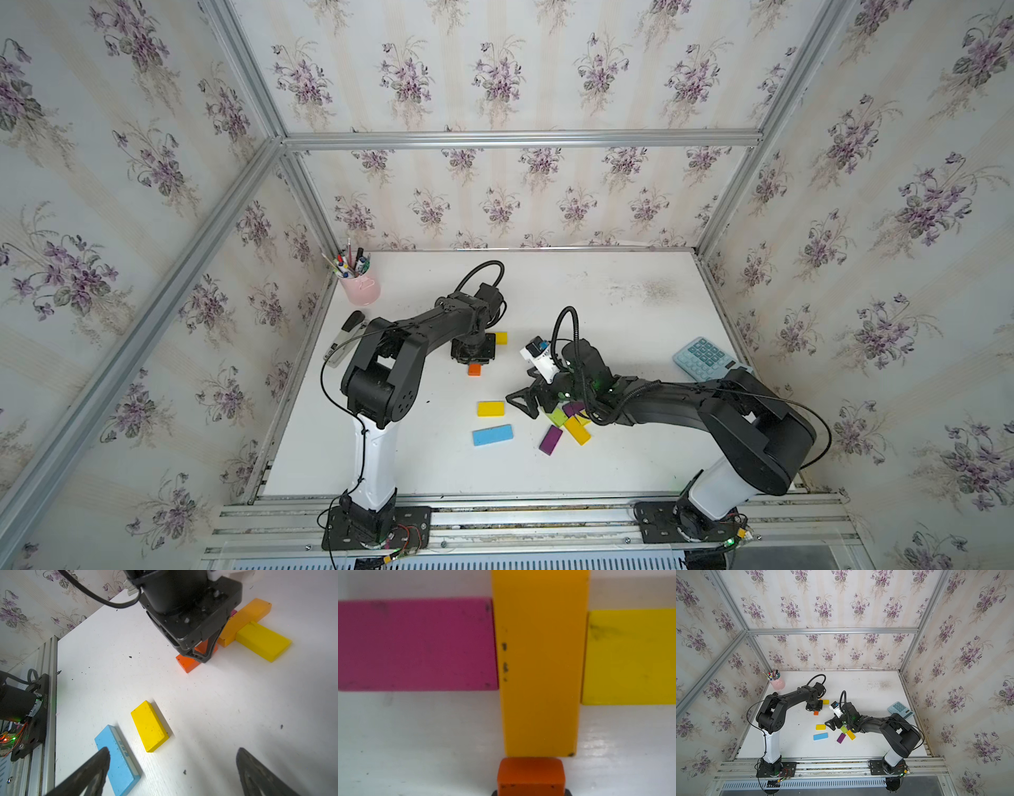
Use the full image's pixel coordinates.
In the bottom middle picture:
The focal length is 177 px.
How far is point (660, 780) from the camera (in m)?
0.09
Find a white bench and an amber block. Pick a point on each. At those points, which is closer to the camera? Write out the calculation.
White bench: pixel (392, 761), depth ≈ 9.2 cm
Amber block: pixel (539, 651), depth ≈ 5.8 cm
Depths: 5.8 < 9.2
Answer: amber block
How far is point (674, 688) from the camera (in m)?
0.06
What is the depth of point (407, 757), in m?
0.09
